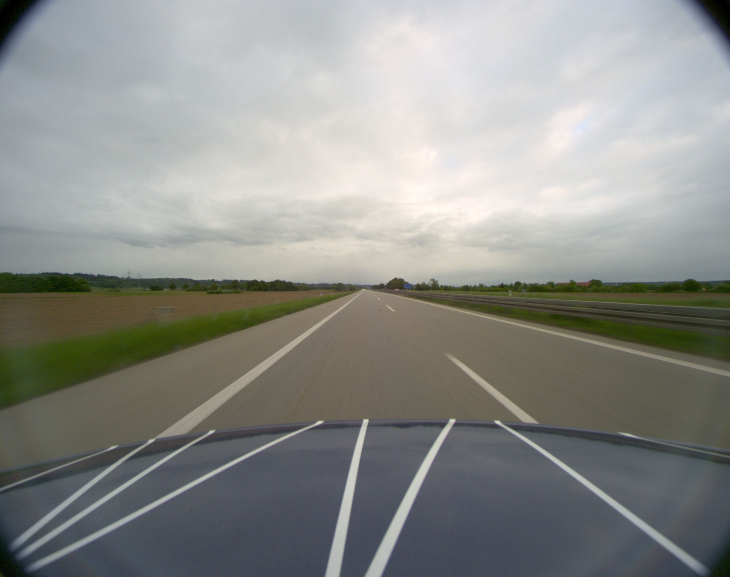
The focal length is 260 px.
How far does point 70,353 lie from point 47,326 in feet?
75.9

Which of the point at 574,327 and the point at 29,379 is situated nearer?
the point at 29,379

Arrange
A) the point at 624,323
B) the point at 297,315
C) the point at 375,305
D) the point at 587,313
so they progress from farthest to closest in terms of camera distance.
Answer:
1. the point at 375,305
2. the point at 297,315
3. the point at 587,313
4. the point at 624,323

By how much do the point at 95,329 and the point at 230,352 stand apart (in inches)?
767

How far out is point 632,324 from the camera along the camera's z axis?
675 cm

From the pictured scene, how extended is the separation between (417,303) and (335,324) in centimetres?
1464

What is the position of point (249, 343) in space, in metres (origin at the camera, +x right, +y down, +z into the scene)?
(-3.86, 1.70, 8.47)

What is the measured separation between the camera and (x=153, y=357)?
6.49 m

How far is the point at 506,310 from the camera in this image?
14.4 meters

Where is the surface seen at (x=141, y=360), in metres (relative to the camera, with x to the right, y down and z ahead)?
(-5.42, 1.66, 6.16)

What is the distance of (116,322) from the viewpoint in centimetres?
2252

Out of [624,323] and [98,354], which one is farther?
[624,323]

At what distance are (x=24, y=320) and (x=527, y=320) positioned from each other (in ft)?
133

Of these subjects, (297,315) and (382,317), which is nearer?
(382,317)

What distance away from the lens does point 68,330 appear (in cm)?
1811

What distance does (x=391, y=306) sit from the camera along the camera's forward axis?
22.6m

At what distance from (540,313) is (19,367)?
14.8 metres

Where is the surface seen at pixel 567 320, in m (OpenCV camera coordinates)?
(8.10, 1.18, 10.30)

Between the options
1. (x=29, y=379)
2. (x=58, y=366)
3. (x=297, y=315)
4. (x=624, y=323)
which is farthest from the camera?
(x=297, y=315)

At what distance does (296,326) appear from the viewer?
474 inches

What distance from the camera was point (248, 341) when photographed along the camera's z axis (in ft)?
28.3

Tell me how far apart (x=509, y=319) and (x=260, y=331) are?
1103cm

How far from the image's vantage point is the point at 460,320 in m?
12.2
